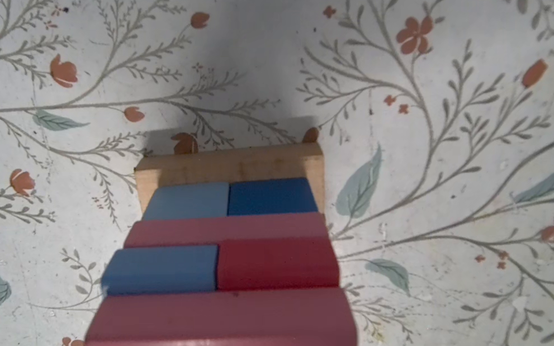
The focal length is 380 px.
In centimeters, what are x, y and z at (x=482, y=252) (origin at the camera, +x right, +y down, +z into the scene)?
(9.2, 3.4, 18.5)

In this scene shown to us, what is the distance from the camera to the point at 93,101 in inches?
5.78

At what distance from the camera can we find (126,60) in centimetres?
14.3

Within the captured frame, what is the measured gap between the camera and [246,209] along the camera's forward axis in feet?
0.41

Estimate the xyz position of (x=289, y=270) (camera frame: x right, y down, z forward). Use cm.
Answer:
(0.2, 2.3, 9.3)

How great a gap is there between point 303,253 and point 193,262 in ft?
0.09

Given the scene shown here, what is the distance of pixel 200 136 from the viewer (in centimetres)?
15.6

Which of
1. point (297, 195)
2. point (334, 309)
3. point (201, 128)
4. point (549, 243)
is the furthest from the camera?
point (549, 243)

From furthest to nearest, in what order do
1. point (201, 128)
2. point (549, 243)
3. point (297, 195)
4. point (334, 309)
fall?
point (549, 243)
point (201, 128)
point (297, 195)
point (334, 309)

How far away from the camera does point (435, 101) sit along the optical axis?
15.8 centimetres

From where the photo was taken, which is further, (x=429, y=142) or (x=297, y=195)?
(x=429, y=142)

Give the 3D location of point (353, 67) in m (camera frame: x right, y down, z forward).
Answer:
(0.028, -0.038, 0.151)

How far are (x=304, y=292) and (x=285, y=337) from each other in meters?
0.01

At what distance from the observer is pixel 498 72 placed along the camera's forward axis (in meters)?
0.16

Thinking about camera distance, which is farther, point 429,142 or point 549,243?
point 549,243

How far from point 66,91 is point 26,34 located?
24mm

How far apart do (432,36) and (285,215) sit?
0.09 meters

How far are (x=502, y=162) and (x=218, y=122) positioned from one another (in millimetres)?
118

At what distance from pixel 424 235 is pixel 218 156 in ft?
0.33

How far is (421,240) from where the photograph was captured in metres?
0.18

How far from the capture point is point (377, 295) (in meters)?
0.19

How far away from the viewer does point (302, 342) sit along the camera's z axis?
0.265 ft

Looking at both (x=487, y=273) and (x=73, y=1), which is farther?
(x=487, y=273)
